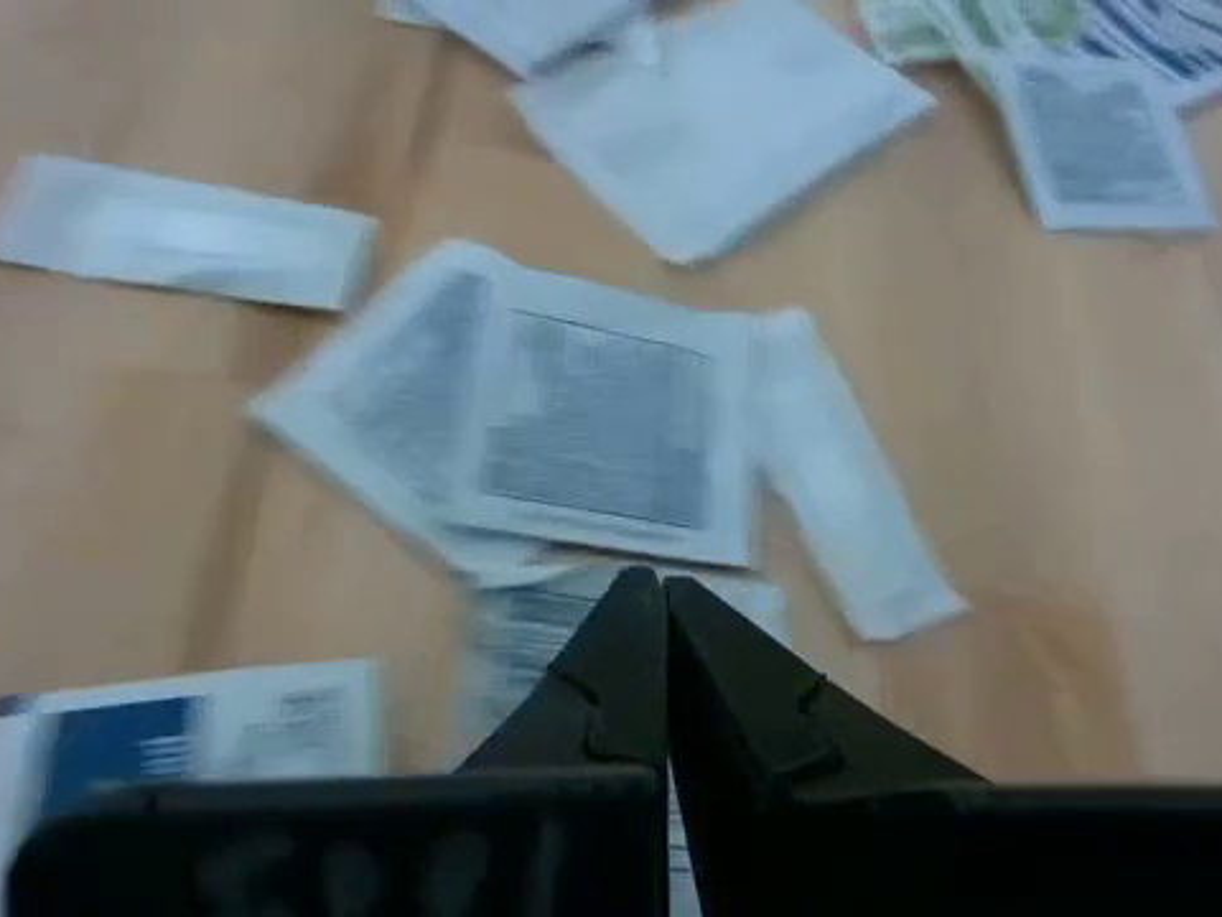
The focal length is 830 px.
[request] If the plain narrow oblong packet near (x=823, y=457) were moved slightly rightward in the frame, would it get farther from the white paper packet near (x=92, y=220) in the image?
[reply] yes
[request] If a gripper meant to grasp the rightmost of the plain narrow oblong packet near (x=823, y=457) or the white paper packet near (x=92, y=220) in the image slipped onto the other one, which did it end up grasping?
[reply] the white paper packet
